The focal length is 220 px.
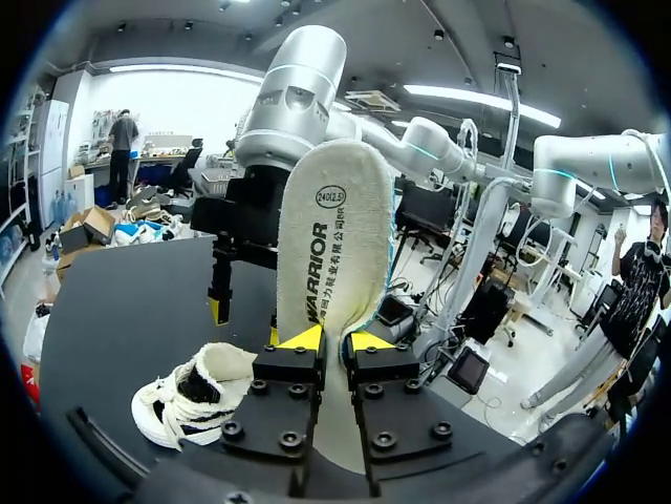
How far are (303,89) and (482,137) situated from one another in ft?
18.737

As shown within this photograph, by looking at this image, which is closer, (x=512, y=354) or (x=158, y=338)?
(x=158, y=338)

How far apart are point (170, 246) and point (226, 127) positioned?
171.17 inches

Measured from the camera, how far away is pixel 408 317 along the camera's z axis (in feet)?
3.922

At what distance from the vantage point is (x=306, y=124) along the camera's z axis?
0.663 feet

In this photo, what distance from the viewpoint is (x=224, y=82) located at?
316.6 cm

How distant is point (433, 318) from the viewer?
4.095 ft

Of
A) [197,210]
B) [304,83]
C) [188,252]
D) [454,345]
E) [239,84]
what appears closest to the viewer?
[197,210]

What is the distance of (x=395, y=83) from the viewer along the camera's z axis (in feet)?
12.019

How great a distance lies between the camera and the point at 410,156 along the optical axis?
562mm

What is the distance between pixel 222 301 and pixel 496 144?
573.4 centimetres

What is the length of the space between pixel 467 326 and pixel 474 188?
995 millimetres

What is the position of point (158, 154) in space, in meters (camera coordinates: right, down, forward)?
(-3.252, -1.672, 2.796)

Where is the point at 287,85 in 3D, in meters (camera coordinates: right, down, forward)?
(-0.053, -0.172, 0.187)

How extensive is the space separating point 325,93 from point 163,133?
4.761 metres

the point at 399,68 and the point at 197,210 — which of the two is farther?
the point at 399,68

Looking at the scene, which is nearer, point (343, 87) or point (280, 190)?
point (280, 190)

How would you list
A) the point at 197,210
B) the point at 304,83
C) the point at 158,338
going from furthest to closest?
the point at 158,338 → the point at 304,83 → the point at 197,210

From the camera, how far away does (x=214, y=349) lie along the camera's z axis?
20.7 centimetres

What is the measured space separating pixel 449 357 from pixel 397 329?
1.088ft

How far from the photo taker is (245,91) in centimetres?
353.9

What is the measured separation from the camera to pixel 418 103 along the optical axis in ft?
13.005

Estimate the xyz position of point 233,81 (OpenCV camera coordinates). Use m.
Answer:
(-2.153, -3.417, 3.257)
